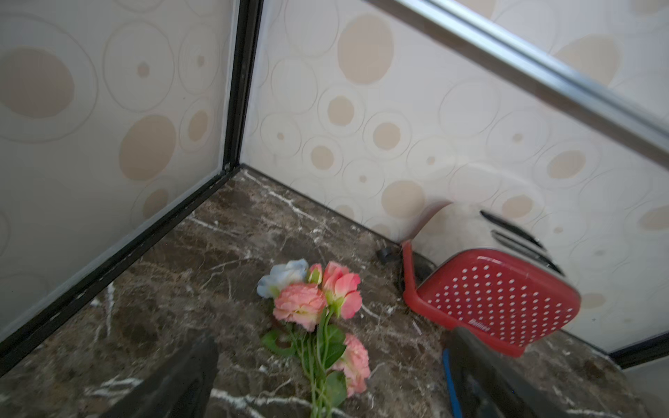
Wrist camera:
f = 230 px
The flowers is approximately 63 millimetres in width.
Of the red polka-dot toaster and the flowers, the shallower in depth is the flowers.
